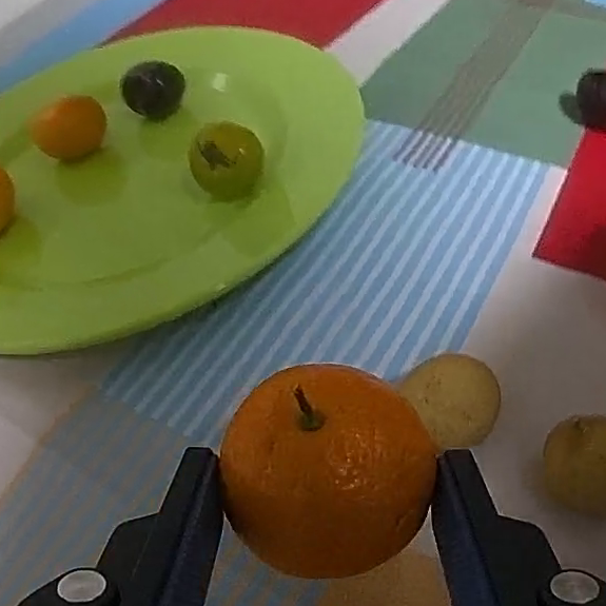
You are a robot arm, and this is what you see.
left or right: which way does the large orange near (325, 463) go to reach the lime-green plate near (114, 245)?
Left

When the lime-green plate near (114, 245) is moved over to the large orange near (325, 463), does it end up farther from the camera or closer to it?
Closer

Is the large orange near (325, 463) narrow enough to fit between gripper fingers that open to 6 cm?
Yes

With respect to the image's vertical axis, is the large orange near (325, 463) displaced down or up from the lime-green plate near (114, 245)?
Down

